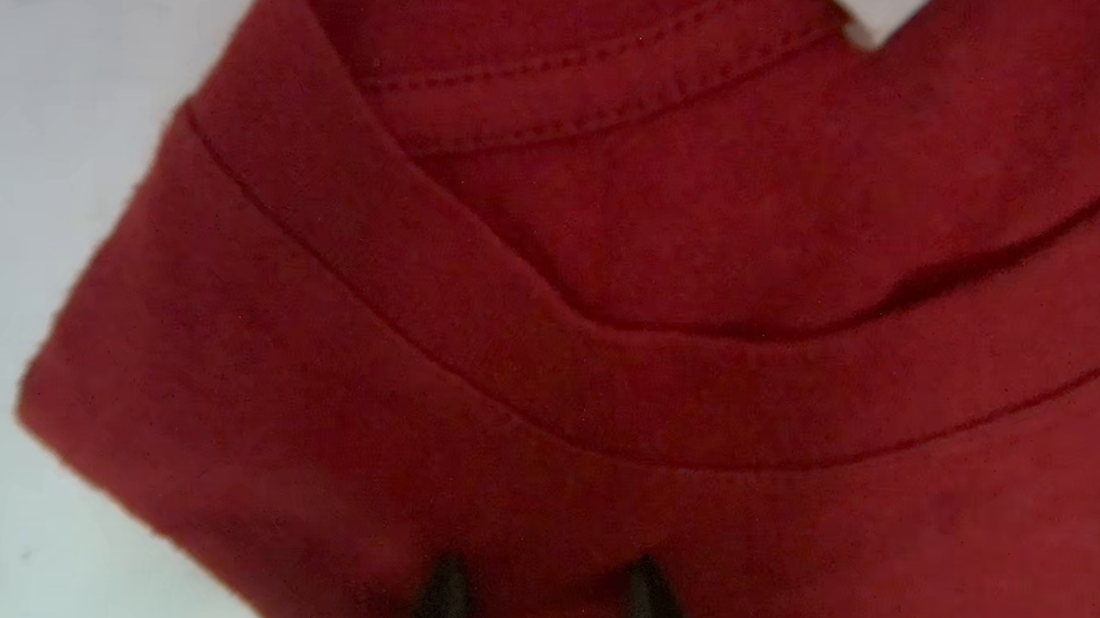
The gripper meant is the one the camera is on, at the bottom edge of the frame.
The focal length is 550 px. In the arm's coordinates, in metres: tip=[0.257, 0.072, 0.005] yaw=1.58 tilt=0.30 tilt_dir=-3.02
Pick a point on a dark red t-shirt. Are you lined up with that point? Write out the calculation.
Dark red t-shirt: pixel (686, 217)
Spot straight below the gripper: (543, 587)
Gap right in the image ~ 0.021 m
Gap up in the image ~ 0.061 m
Image right, in the arm's axes = (cos(yaw), sin(yaw)) = (cos(1.58), sin(1.58)) = (-0.009, 1.000)
Image up, in the arm's axes = (-sin(yaw), cos(yaw)) = (-1.000, -0.009)
Move = gap right * image right + gap up * image up = 0.021 * (-0.009, 1.000) + 0.061 * (-1.000, -0.009) = (-0.061, 0.020) m
Target = tip + move = (0.257, 0.072) + (-0.061, 0.020) = (0.196, 0.092) m
Distance to move = sqrt((-0.061)**2 + 0.020**2) = 0.064 m
Lined up (within 0.02 m)? 0.064 >= 0.02, so no
